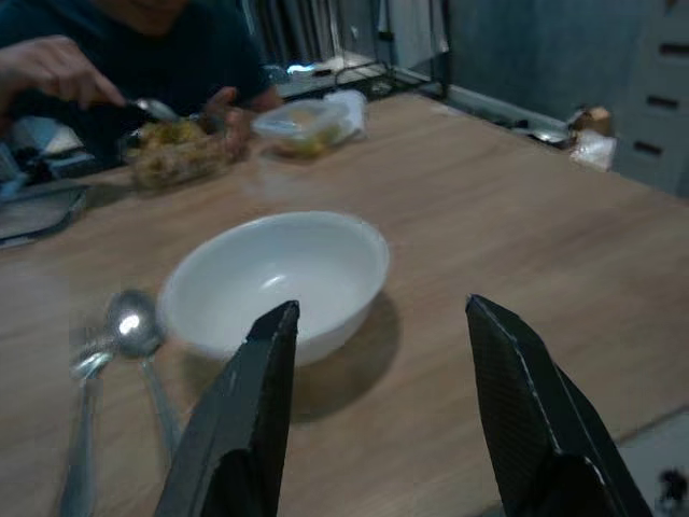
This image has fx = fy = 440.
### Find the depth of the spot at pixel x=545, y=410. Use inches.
2.7 inches.

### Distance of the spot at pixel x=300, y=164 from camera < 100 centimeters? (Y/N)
Y.

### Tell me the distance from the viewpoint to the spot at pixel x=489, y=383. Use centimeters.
9.4 centimeters.

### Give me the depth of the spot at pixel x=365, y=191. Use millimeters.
496 millimeters.

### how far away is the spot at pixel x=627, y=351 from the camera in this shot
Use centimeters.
25.5 centimeters.

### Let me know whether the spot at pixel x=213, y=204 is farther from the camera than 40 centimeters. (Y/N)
Y.

